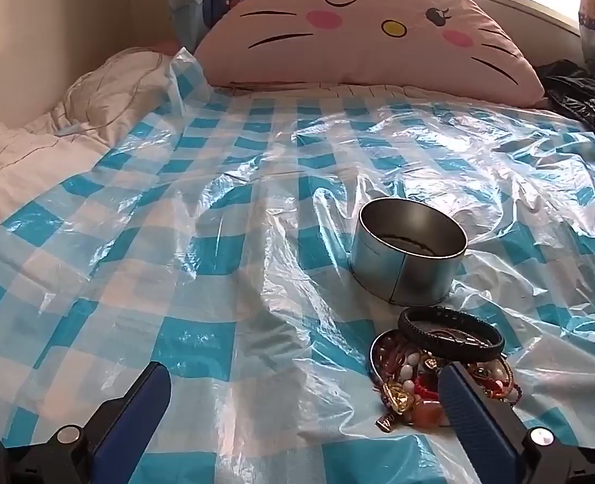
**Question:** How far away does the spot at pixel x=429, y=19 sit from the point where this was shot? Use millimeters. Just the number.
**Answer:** 767

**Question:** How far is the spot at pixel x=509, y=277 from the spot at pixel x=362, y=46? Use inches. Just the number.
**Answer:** 31

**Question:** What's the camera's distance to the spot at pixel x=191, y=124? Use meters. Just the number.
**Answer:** 0.65

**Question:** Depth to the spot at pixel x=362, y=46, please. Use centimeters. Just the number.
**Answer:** 82

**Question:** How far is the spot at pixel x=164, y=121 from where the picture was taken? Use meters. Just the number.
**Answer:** 0.58

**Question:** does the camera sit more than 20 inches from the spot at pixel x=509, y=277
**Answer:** no

